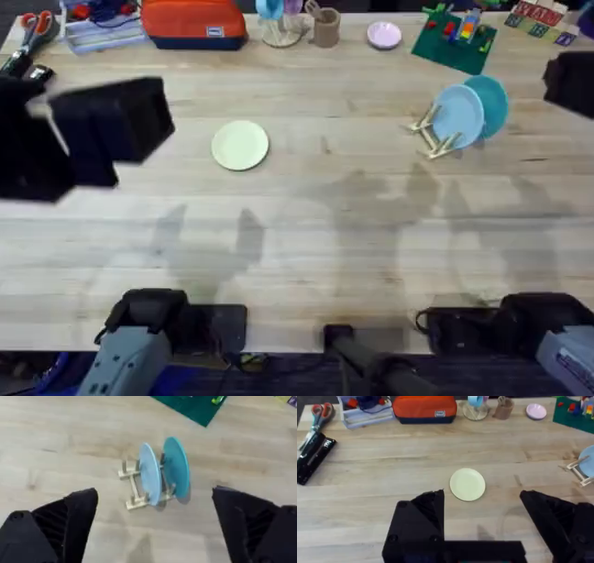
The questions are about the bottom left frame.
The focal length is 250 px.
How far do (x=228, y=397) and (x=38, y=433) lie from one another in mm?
449

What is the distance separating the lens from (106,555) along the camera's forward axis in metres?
0.470

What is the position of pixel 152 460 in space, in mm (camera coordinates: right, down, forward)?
(7, -32, 419)

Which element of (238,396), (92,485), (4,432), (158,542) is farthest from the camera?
(238,396)

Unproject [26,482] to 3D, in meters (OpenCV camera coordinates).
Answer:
(-0.243, 0.006, 0.513)

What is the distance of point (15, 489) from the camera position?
0.508 m

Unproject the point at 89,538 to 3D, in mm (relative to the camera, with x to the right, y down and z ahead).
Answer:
(-110, 111, 479)

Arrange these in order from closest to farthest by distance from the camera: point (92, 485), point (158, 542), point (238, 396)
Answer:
1. point (158, 542)
2. point (92, 485)
3. point (238, 396)

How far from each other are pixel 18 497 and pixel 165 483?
29.1cm

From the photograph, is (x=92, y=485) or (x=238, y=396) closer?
(x=92, y=485)

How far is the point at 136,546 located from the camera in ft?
1.568

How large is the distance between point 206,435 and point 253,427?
0.381ft

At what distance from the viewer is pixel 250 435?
22.56 inches

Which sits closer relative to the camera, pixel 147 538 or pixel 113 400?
pixel 147 538

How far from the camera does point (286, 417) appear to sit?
0.596 metres

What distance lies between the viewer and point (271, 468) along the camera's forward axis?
21.48 inches

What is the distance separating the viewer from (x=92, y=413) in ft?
1.895

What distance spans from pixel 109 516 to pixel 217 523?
0.211 metres

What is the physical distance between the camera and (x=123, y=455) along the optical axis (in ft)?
1.781

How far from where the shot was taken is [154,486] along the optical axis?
437 millimetres

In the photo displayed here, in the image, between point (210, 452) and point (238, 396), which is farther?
point (238, 396)

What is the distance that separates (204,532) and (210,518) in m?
0.032

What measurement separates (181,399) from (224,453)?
6.57 inches
